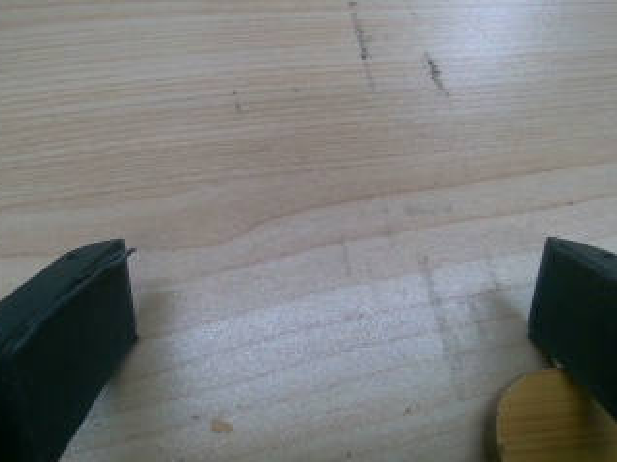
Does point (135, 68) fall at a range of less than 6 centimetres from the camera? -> no
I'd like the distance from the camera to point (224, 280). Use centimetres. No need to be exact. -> 10
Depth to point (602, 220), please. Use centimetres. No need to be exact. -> 11
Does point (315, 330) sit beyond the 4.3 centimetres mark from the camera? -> yes
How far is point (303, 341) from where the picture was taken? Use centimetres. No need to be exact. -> 10
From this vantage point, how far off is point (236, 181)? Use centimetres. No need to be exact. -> 11
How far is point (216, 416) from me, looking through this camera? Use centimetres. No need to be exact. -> 9
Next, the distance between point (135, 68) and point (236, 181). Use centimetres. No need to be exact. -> 6
